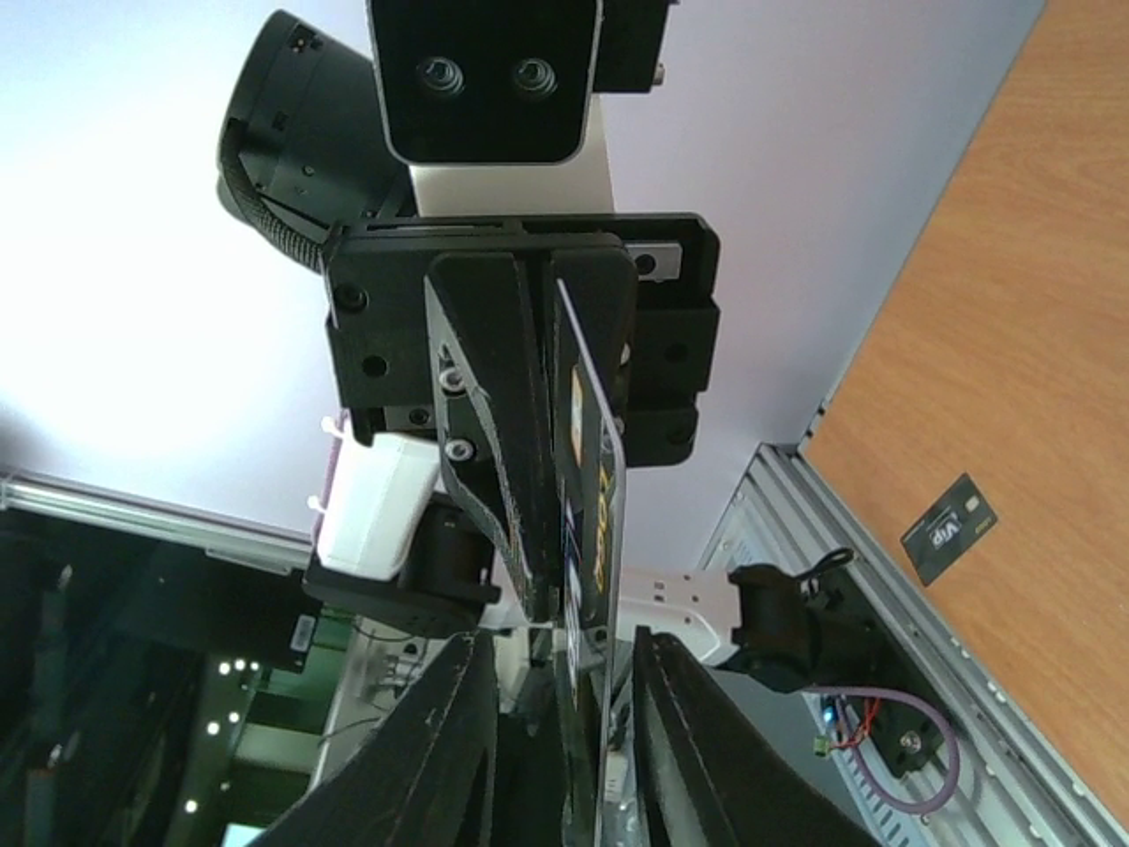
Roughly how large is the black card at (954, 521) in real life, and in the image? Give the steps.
Actual size ≈ 7.9 cm
Opposite edges: (912, 562), (981, 496)
Size in pixels = sqrt((981 - 912)^2 + (562 - 496)^2) = 95 px
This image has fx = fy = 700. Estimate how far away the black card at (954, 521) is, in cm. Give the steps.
Depth = focal length * actual size / size in pixels = 700 * 7.9 / 95 = 58.2 cm
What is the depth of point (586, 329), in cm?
14.5
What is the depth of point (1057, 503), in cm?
46.8
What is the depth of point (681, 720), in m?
0.067
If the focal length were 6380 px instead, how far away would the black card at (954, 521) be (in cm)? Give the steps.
Depth = focal length * actual size / size in pixels = 6380 * 7.9 / 95 = 530.5 cm
